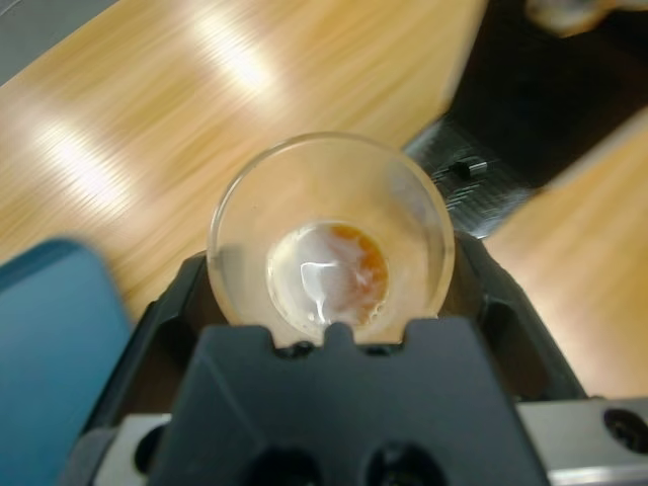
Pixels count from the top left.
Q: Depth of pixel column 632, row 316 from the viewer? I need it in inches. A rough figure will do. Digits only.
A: 8
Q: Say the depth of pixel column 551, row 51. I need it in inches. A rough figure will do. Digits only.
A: 5
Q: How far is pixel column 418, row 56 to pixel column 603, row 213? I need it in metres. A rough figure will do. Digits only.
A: 0.20
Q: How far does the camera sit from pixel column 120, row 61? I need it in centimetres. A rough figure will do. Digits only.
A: 27
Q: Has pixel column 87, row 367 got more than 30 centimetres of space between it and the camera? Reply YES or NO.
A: NO
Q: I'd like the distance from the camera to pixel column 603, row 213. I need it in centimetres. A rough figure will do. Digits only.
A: 22
